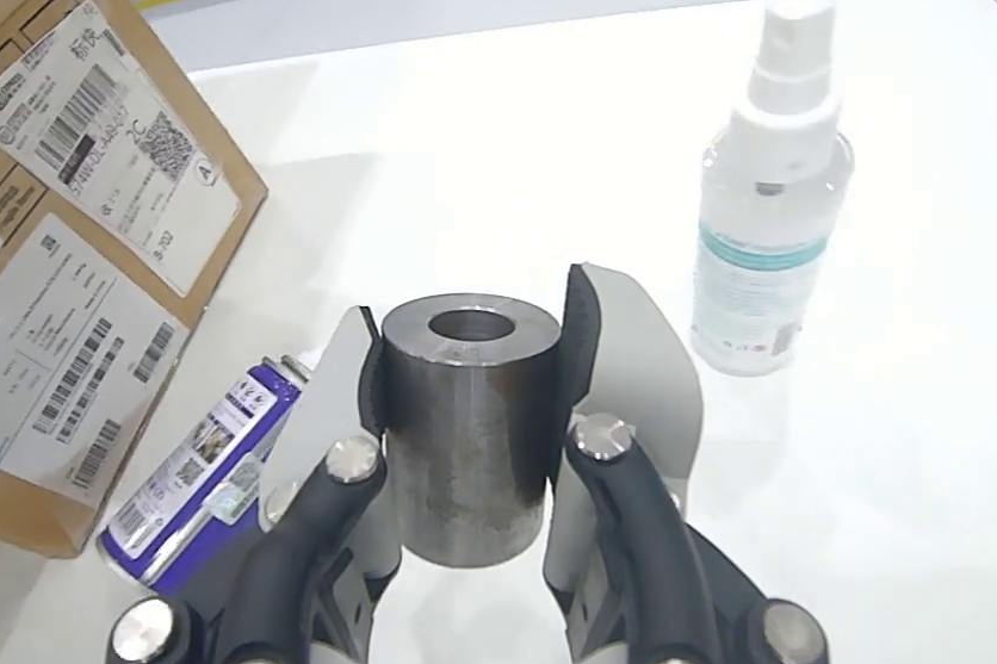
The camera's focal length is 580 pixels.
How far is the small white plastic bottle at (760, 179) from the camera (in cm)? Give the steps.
Actual size ≈ 3.9 cm
Endpoints: (704, 161), (840, 205)
Size in pixels = √((840 - 704)² + (205 - 161)²) = 143 px
Distance = focal length · actual size / size in pixels = 580 · 3.9 / 143 = 15.8 cm
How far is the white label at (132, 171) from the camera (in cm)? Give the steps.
Actual size ≈ 13.0 cm
Endpoints: (26, 53), (209, 258)
Size in pixels = √((209 - 26)² + (258 - 53)²) = 275 px
Distance = focal length · actual size / size in pixels = 580 · 13.0 / 275 = 27.4 cm
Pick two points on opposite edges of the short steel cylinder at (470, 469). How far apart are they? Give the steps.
Actual size ≈ 5.4 cm
Endpoints: (470, 295), (470, 566)
Size in pixels = 566 - 295 = 271 px
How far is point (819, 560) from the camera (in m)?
0.186
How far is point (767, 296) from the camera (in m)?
0.189
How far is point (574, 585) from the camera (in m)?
0.087
